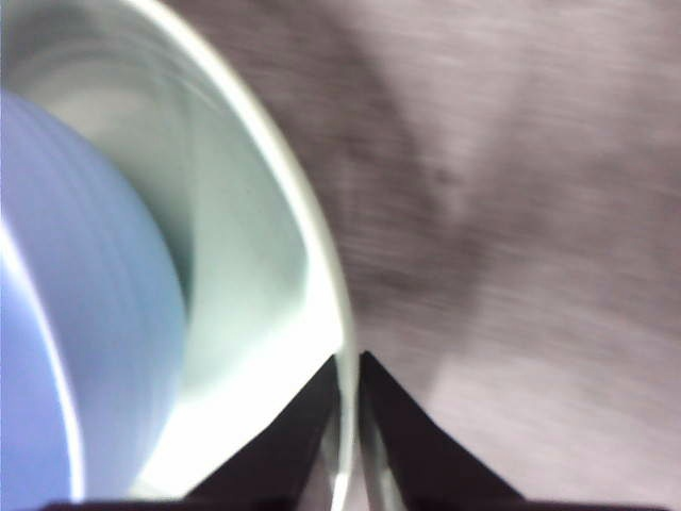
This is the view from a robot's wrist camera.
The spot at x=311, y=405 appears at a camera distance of 9.3 cm.
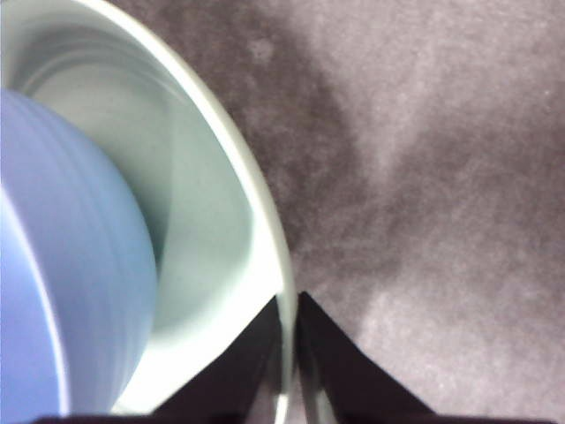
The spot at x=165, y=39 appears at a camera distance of 14.4 cm.
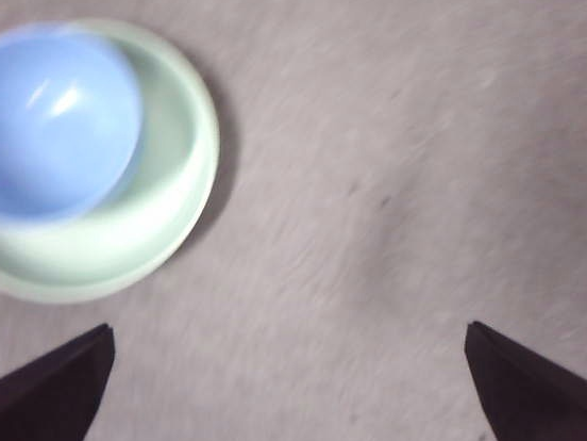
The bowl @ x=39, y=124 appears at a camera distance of 35.6 cm.
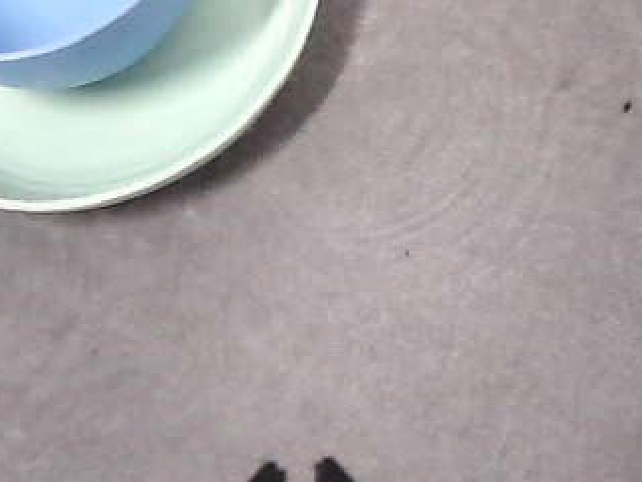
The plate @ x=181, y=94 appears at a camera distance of 37.1 cm.
